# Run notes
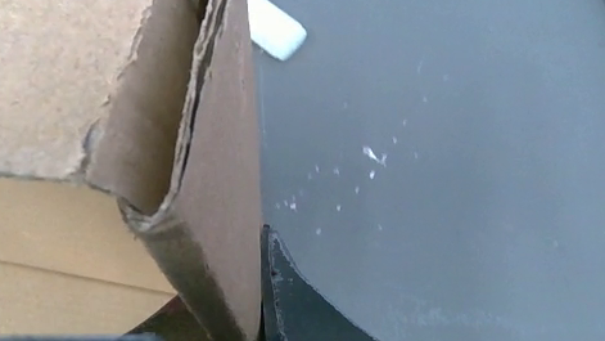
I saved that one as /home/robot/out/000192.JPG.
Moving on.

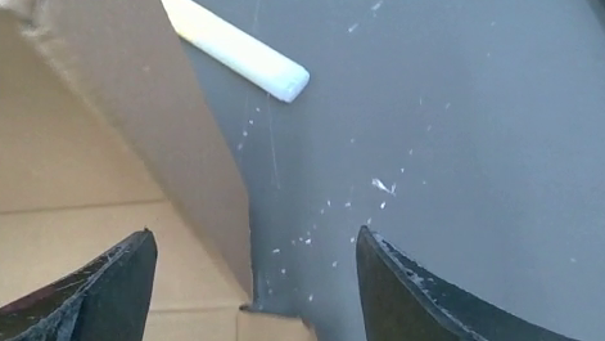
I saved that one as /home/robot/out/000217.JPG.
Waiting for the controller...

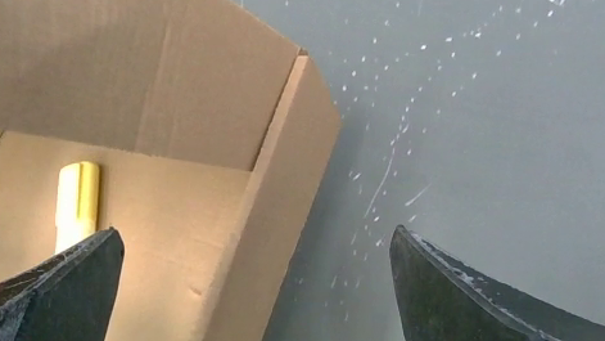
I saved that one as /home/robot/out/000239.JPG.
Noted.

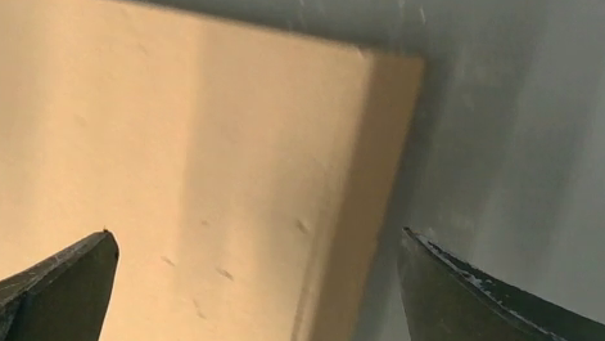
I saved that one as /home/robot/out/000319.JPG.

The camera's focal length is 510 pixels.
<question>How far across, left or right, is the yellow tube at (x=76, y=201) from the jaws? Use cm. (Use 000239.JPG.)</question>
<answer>Left 11.2 cm</answer>
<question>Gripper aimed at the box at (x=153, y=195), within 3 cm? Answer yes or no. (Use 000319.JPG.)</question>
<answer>No</answer>
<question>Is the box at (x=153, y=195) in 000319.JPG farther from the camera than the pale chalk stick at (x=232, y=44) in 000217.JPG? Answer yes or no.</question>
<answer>No</answer>
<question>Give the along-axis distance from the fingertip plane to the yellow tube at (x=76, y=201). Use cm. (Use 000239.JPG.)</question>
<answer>10.2 cm</answer>
